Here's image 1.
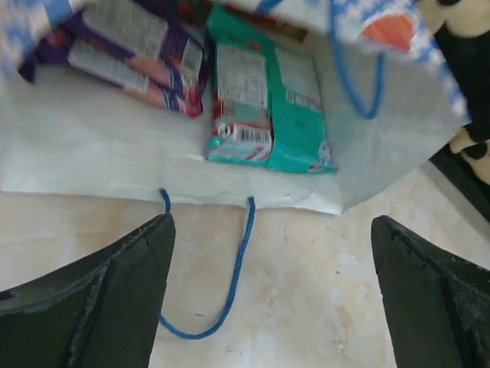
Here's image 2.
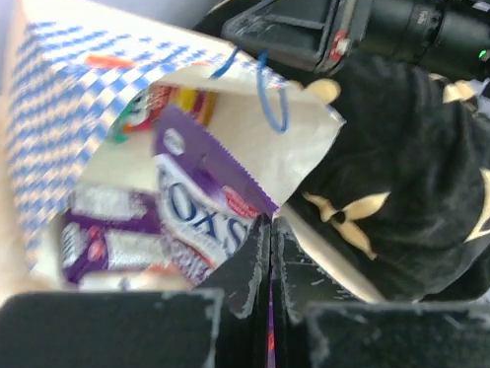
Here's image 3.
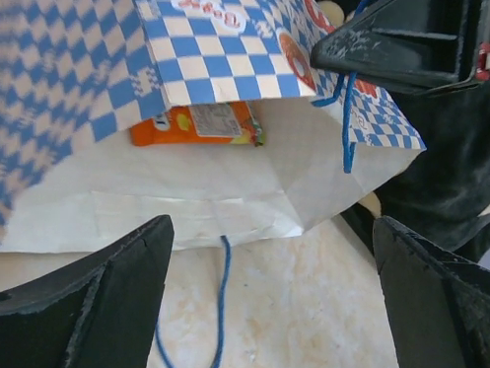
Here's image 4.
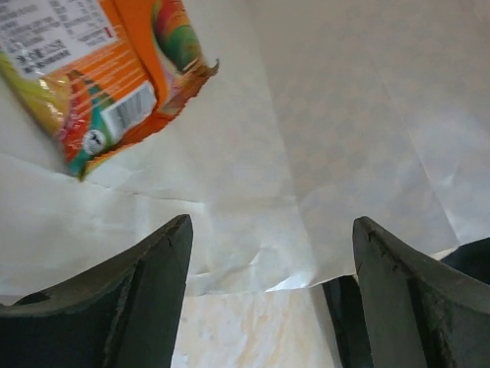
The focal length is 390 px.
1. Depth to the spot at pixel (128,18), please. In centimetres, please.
Its depth is about 19 centimeters.
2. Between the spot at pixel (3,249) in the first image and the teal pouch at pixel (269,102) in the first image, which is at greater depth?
It's the teal pouch at pixel (269,102) in the first image.
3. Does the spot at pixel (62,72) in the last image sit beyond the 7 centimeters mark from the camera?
yes
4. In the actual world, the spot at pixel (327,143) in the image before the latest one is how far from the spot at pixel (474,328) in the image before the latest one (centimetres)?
The distance is about 34 centimeters.
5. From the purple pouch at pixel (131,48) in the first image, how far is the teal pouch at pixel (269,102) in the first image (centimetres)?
13 centimeters
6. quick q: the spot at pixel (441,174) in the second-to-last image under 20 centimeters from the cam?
no
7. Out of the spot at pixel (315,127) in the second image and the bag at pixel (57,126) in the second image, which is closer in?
Going with the bag at pixel (57,126) in the second image.
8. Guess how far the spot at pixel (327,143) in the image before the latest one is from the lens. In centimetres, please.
I'd say 40 centimeters.
